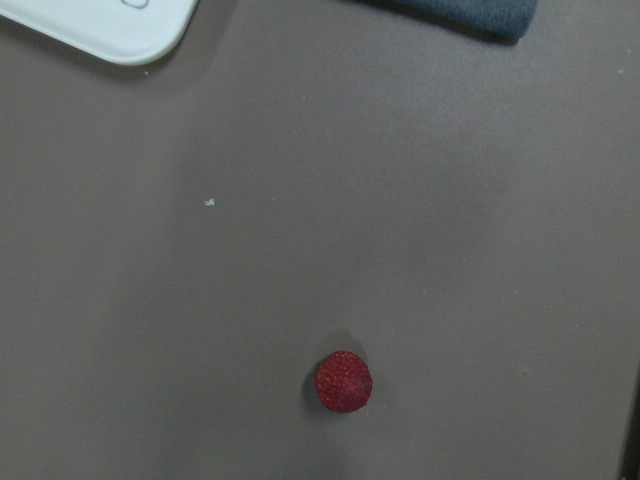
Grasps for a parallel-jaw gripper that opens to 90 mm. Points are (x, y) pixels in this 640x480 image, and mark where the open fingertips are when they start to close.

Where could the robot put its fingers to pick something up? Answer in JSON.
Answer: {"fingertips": [[292, 383], [389, 363]]}

